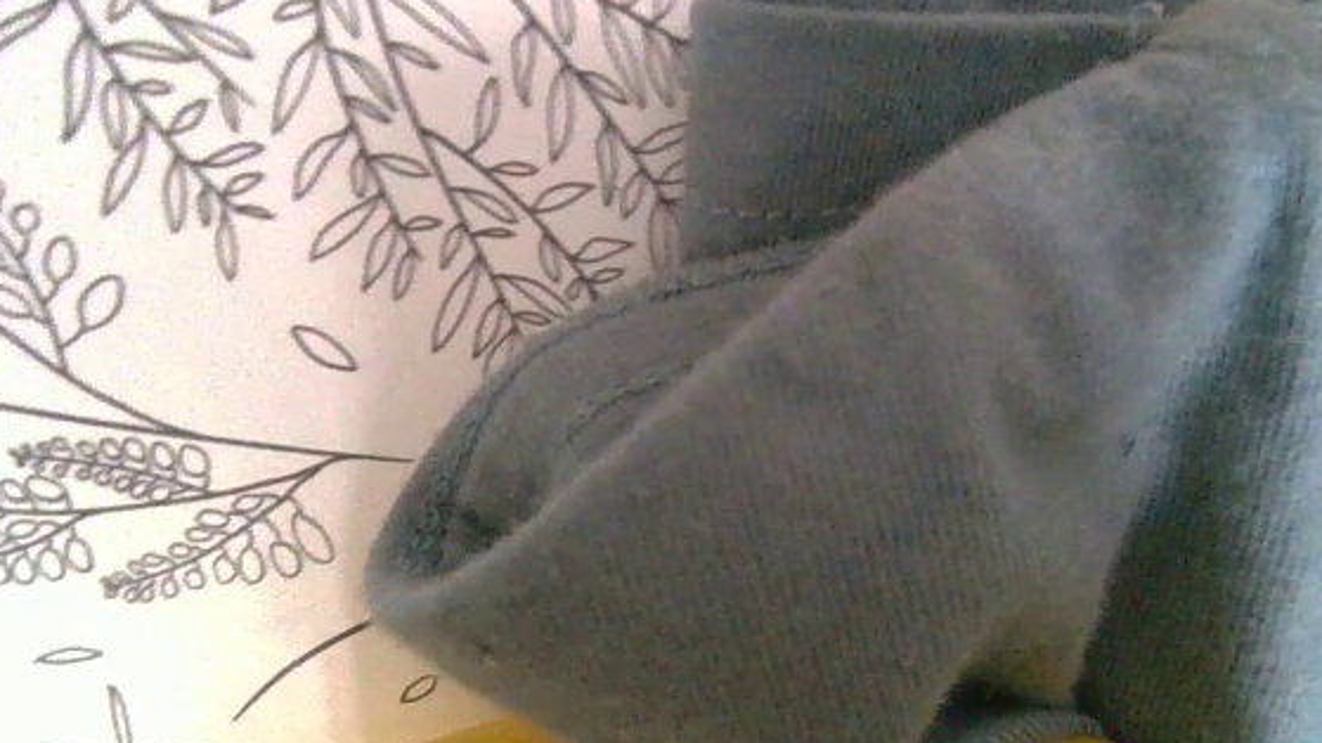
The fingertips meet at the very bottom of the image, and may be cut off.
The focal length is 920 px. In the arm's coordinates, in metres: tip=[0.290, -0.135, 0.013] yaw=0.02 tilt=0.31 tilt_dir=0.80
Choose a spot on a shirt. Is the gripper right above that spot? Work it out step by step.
Shirt: pixel (911, 486)
Spot straight below the gripper: (747, 731)
Error right in the picture ≈ 0.011 m
Error up in the picture ≈ 0.030 m
Picture right, in the arm's axes = (cos(yaw), sin(yaw)) = (cos(0.02), sin(0.02)) = (1.000, 0.020)
Picture up, in the arm's axes = (-sin(yaw), cos(yaw)) = (-0.020, 1.000)
Move = error right · picture right + error up · picture up = 0.011 · (1.000, 0.020) + 0.030 · (-0.020, 1.000) = (0.010, 0.030) m
Goal = tip + move = (0.290, -0.135) + (0.010, 0.030) = (0.300, -0.105) m
Distance to move = √(0.010² + 0.030²) = 0.032 m
Lined up (within 0.02 m)? 0.032 ≥ 0.02, so no
